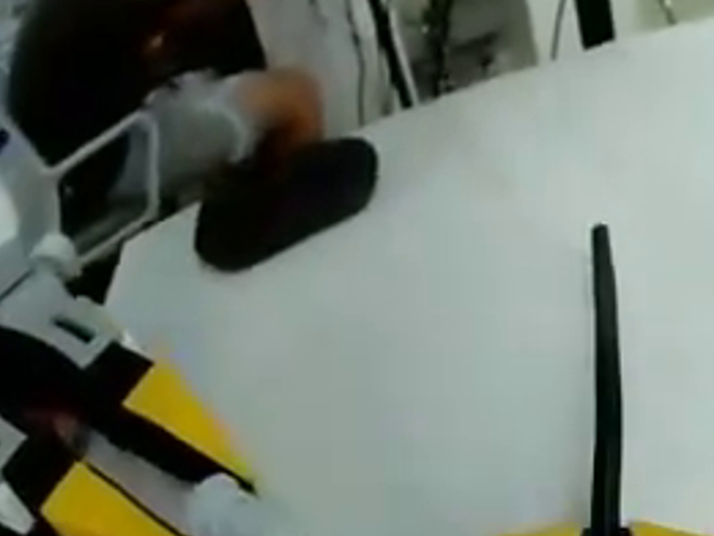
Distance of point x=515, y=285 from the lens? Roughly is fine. 20 cm
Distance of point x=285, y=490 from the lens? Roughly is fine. 17 cm
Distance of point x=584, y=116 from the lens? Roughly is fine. 28 cm
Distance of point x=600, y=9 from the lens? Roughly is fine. 48 cm
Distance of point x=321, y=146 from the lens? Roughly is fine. 30 cm
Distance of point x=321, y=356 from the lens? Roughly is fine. 21 cm
